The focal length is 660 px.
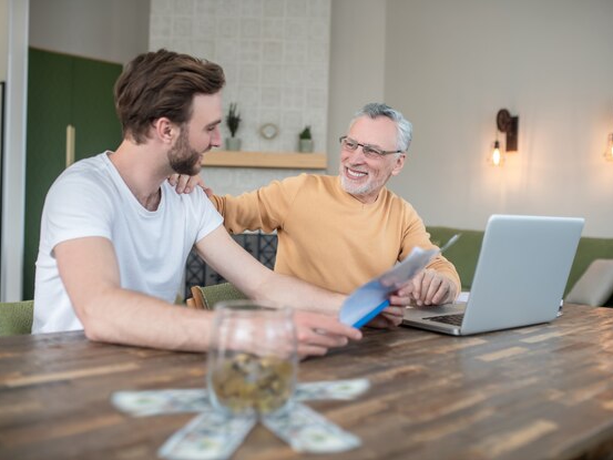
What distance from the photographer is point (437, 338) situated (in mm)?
1410

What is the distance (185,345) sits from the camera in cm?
112

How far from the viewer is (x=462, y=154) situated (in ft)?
18.9

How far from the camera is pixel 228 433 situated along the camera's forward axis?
0.75 meters

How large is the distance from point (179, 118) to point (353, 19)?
5.16 m

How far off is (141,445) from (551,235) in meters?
1.17

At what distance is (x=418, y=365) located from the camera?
114 cm

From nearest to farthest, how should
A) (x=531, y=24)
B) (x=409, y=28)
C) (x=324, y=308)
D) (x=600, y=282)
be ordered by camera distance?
(x=324, y=308) < (x=600, y=282) < (x=531, y=24) < (x=409, y=28)

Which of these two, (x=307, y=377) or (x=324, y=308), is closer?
(x=307, y=377)

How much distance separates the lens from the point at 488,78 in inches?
219

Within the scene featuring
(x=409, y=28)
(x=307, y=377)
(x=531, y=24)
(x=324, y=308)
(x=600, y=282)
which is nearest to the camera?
(x=307, y=377)

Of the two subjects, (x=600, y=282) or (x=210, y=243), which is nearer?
(x=210, y=243)

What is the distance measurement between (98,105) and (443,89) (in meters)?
3.22

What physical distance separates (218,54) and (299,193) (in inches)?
158

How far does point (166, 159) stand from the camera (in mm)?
1664

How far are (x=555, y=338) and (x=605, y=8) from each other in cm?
414

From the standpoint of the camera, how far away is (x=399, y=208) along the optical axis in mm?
2345

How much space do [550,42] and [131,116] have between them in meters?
4.34

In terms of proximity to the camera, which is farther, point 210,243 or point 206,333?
point 210,243

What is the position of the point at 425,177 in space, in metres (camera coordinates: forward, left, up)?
(6.09, -1.10, 0.48)

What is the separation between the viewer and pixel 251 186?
236 inches

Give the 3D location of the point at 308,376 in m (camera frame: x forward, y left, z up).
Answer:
(1.02, 0.00, -0.23)

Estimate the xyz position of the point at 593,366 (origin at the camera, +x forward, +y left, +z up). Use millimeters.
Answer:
(1207, -527, -250)
